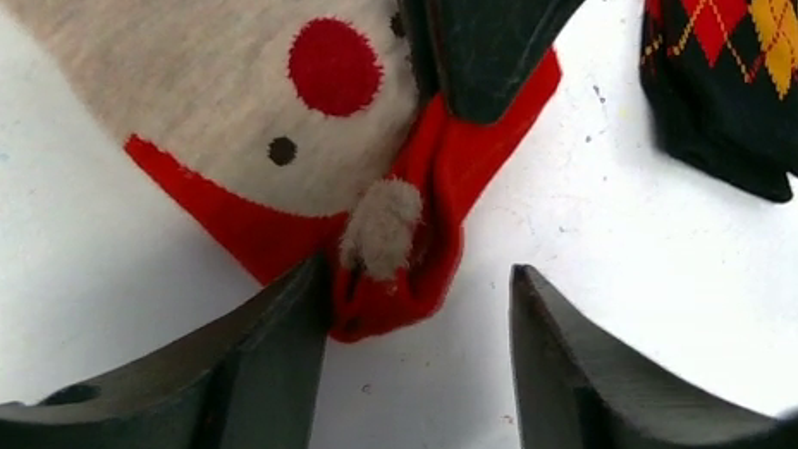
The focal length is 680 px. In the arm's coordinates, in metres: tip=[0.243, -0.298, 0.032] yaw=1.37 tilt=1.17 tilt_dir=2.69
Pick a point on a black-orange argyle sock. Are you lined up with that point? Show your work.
Black-orange argyle sock: at (724, 81)
Spot straight below the gripper: (417, 277)
Gap right in the picture ≈ 0.120 m
Gap up in the picture ≈ 0.076 m
Picture right, in the arm's axes = (cos(yaw), sin(yaw)) = (cos(1.37), sin(1.37)) = (0.199, 0.980)
Picture up, in the arm's axes = (-sin(yaw), cos(yaw)) = (-0.980, 0.199)
Move = gap right · picture right + gap up · picture up = 0.120 · (0.199, 0.980) + 0.076 · (-0.980, 0.199) = (-0.051, 0.133) m
Target = tip + move = (0.243, -0.298) + (-0.051, 0.133) = (0.192, -0.165) m
Distance to move = √((-0.051)² + 0.133²) = 0.142 m
Lined up (within 0.02 m)? 0.142 ≥ 0.02, so no
